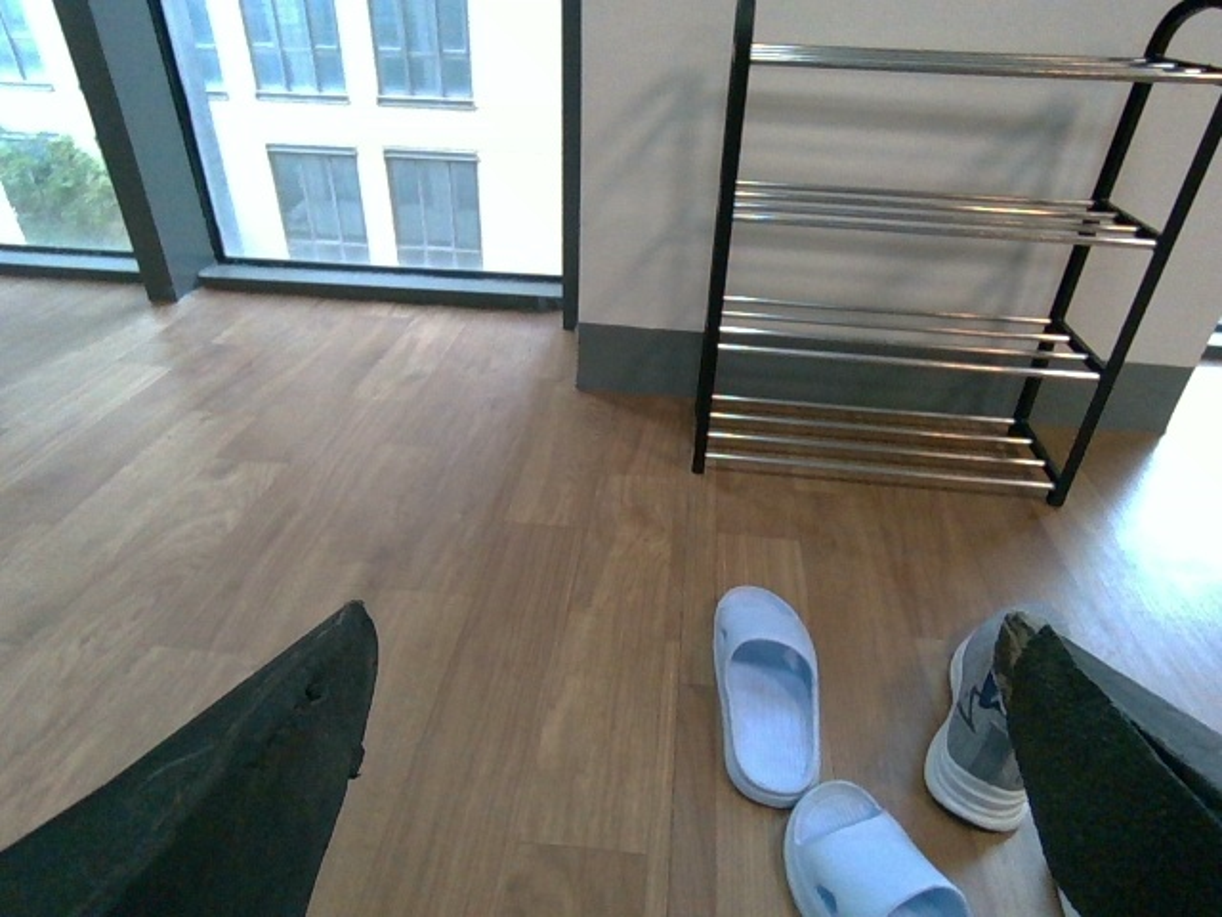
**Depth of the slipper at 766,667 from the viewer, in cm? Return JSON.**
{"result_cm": 71.7}

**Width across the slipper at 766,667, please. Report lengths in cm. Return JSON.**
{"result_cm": 8.8}

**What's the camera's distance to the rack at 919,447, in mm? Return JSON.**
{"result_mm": 1096}

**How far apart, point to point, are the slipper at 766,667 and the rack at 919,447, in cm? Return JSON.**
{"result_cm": 52.9}

